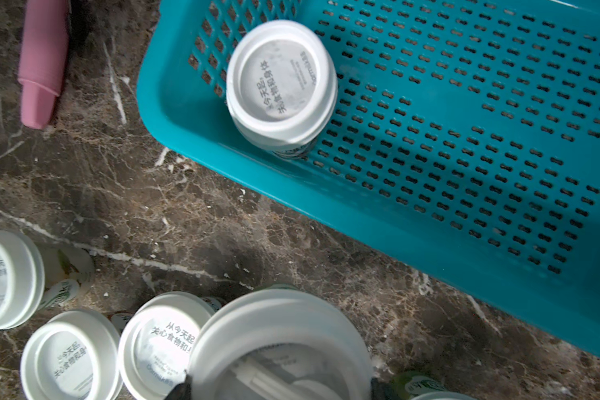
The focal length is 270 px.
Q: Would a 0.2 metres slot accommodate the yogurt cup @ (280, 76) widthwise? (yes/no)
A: yes
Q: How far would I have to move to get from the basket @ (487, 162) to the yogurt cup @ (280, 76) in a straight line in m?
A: approximately 0.179 metres
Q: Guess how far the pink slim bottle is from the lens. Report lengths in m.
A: approximately 0.258 metres
